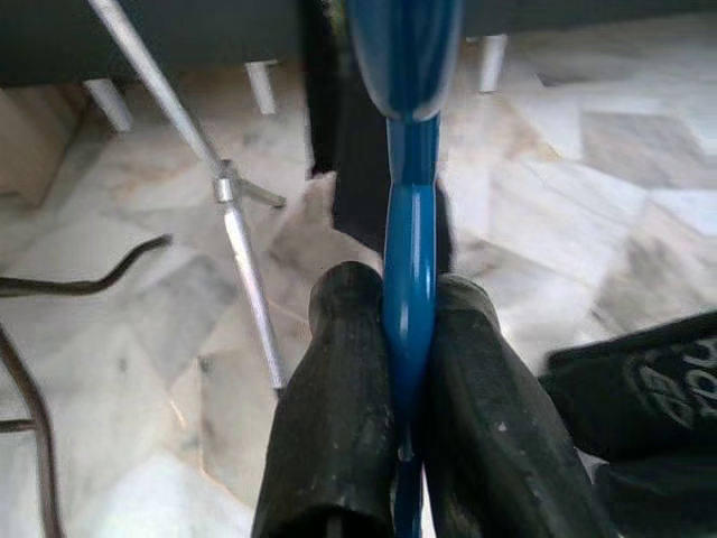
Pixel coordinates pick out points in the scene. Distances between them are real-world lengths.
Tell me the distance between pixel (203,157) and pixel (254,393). Around 0.421 meters, point to point.
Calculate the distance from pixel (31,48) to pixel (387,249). It's about 1.174 meters.
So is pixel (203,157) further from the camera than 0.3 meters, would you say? Yes
